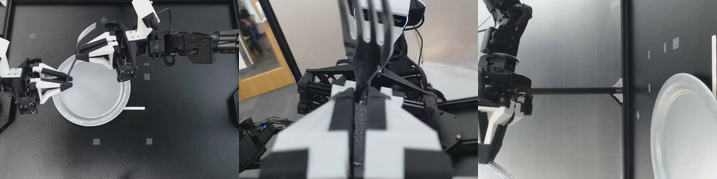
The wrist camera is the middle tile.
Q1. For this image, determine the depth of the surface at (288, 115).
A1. About 2706 mm

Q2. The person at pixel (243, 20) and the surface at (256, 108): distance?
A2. About 1825 mm

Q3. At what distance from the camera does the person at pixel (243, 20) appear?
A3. About 4235 mm

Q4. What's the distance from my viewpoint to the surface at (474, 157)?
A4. About 512 mm

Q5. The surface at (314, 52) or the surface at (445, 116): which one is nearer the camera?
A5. The surface at (445, 116)

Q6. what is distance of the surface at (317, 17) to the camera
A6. About 734 mm

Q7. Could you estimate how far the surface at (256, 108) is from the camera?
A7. About 3194 mm

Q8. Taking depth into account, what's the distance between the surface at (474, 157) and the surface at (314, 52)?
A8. About 503 mm

